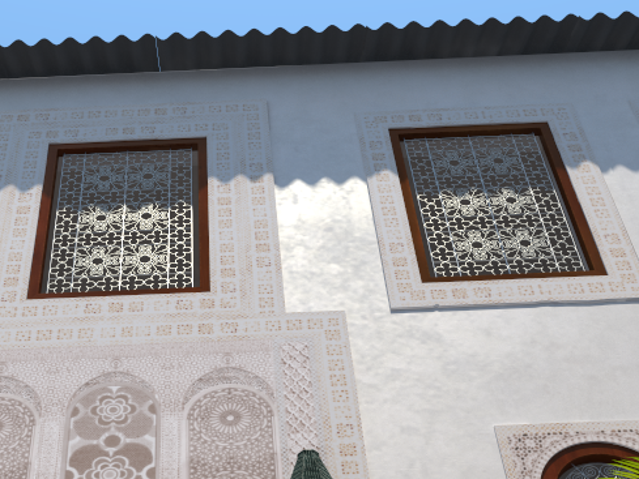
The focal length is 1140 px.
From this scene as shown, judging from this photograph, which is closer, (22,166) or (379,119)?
(22,166)

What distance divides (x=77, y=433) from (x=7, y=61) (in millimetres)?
2234

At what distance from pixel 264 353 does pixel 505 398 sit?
0.78 metres

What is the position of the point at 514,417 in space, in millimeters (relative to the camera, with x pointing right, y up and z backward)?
(604, -551, -3584)

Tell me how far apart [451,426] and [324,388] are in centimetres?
42

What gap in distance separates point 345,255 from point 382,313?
0.34 m

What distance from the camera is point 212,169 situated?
4593mm

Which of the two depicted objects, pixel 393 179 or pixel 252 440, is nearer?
pixel 252 440

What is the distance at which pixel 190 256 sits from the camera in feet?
19.1

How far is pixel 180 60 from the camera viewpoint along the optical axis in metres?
5.27

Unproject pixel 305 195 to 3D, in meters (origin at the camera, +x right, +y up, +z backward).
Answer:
(-0.06, 0.17, -4.48)

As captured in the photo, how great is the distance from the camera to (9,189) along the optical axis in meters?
4.46

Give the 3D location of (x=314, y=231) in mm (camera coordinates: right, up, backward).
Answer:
(-21, 26, -4301)

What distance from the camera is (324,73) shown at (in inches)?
204

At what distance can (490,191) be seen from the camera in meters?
5.75

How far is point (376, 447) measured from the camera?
11.4ft

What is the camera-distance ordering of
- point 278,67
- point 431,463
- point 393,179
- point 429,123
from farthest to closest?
1. point 278,67
2. point 429,123
3. point 393,179
4. point 431,463

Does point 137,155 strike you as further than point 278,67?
No

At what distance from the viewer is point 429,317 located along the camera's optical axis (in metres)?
3.94

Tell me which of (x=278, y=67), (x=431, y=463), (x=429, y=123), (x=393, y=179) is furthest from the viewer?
(x=278, y=67)

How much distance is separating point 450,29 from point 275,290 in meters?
1.70

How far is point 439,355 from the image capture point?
379 cm

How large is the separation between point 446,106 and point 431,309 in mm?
1285
